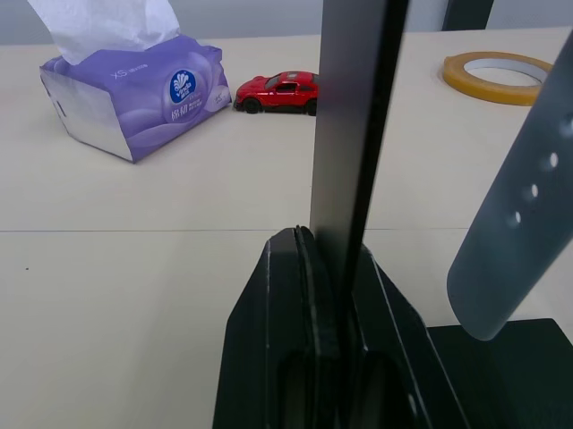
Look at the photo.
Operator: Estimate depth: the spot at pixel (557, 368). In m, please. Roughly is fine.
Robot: 0.14 metres
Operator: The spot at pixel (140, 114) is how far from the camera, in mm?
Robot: 261 millimetres
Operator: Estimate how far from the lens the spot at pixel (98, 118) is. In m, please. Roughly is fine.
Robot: 0.26 metres
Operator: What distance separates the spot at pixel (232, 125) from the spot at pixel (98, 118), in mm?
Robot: 108 millimetres
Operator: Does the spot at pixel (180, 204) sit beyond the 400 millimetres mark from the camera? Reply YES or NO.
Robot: NO
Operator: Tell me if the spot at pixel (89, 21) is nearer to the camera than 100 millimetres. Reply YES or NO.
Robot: NO
